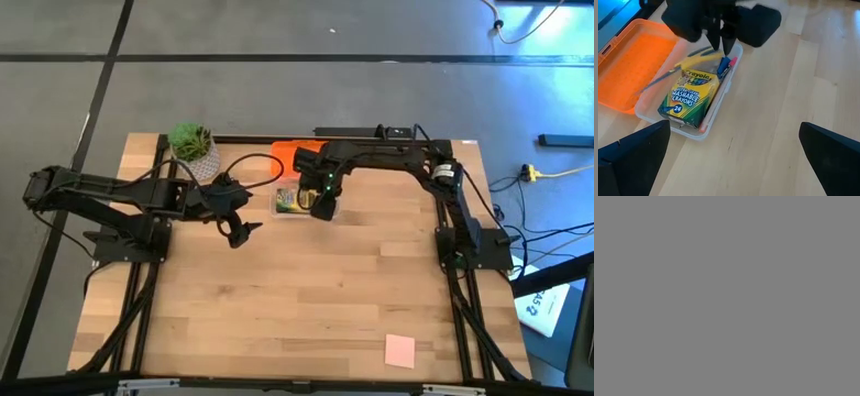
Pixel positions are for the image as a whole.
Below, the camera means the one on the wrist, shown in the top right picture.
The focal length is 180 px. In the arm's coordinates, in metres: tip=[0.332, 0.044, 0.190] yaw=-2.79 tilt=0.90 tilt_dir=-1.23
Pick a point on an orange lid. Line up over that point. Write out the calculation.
Orange lid: at (616, 68)
Spot straight below the gripper: (723, 178)
Gap right in the image: about -0.233 m
Gap up in the image: about 0.220 m
Image right, in the arm's axes = (cos(yaw), sin(yaw)) = (cos(-2.79), sin(-2.79)) = (-0.939, -0.344)
Image up, in the arm's axes = (-sin(yaw), cos(yaw)) = (0.344, -0.939)
Move = gap right * image right + gap up * image up = -0.233 * (-0.939, -0.344) + 0.220 * (0.344, -0.939) = (0.294, -0.126) m
New position = tip + move = (0.332, 0.044) + (0.294, -0.126) = (0.626, -0.082) m
Distance to move = sqrt(0.294^2 + (-0.126)^2) = 0.320 m
Lined up before moving (within 0.02 m)? 0.320 >= 0.02, so no
